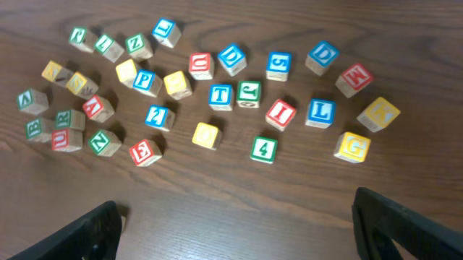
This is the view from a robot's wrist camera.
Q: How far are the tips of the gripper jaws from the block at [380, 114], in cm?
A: Distance is 27.8 centimeters.
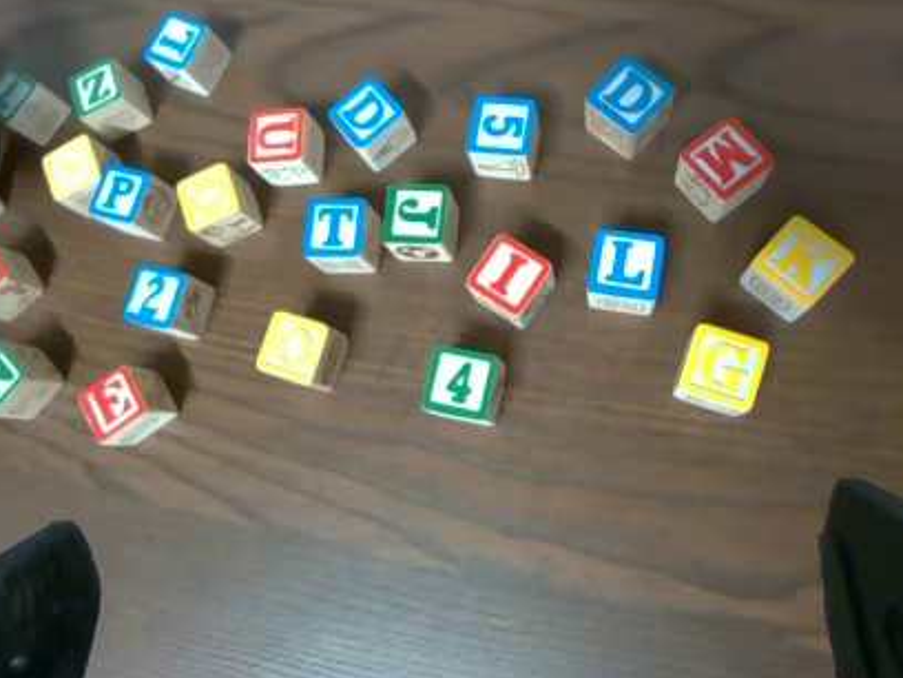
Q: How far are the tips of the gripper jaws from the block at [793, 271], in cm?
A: Distance is 26.1 centimeters.
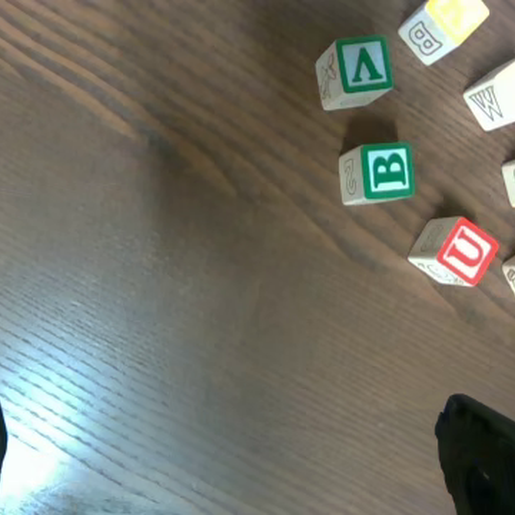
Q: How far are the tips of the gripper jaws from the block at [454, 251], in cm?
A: Distance is 21.7 centimeters.
